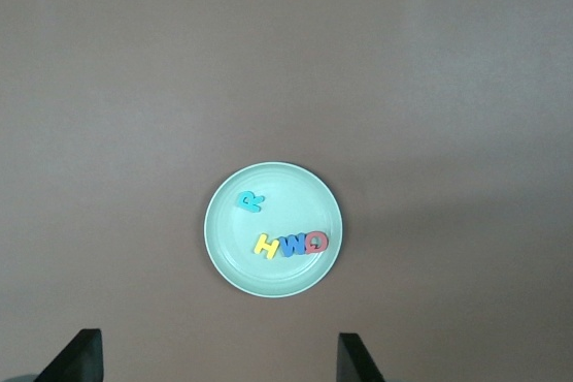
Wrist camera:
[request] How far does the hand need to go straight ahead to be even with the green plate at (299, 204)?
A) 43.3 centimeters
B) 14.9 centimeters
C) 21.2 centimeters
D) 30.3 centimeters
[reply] A) 43.3 centimeters
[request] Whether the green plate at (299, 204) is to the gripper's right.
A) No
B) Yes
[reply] B) Yes
